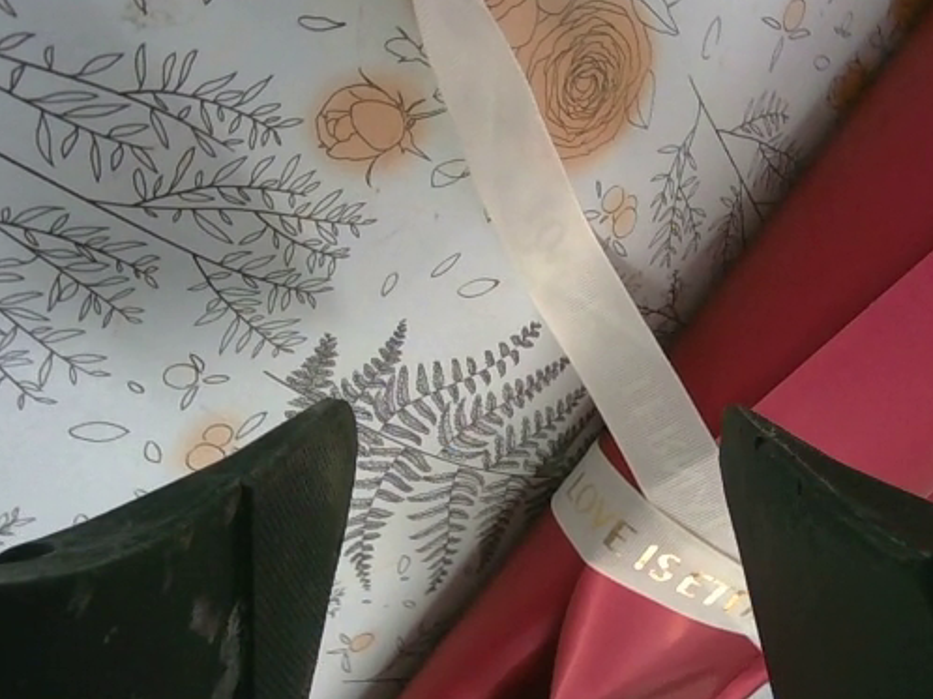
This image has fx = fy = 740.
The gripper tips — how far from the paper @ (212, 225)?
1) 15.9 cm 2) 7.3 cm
2
